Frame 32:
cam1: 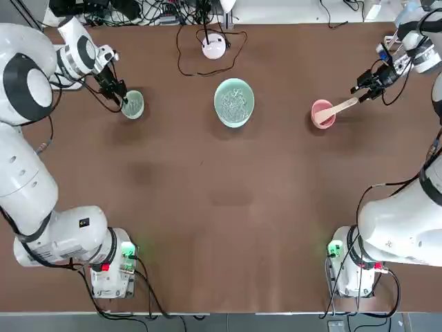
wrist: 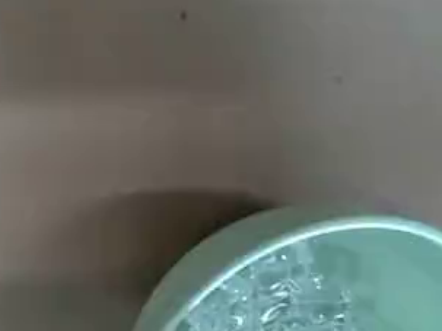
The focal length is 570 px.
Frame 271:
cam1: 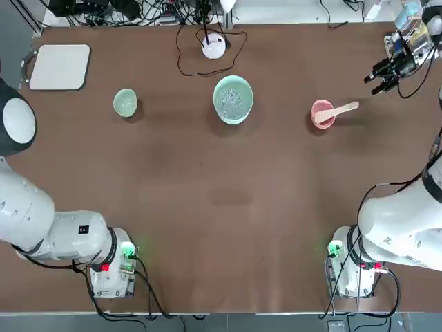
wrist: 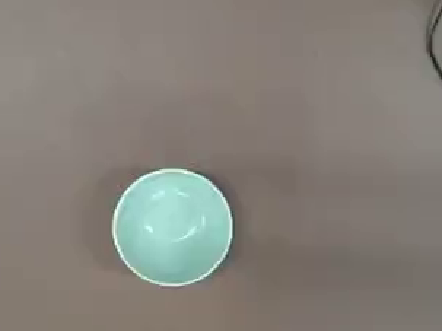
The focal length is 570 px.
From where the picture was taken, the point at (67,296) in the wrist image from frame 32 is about 0.176 meters away.
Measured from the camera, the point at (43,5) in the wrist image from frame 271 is 0.584 meters away.
